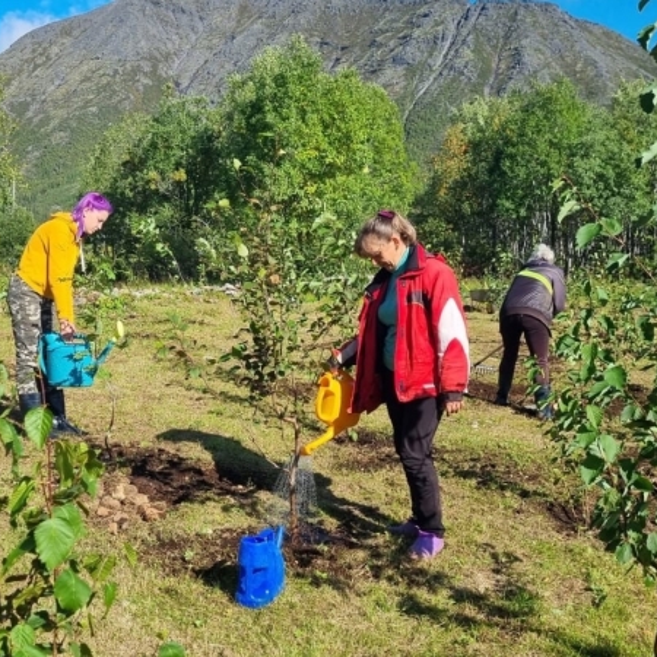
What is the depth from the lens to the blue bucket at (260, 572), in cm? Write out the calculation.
Edge pixels: (264, 528), (258, 608)
Real size parallel to the image plane ≈ 39.3 cm
Apparent size = √((264 - 258)² + (608 - 528)²) = 80 px
Focal length ≈ 750 px
Distance from the camera = focal length · real size / apparent size = 750 · 39.3 / 80 = 368.4 cm
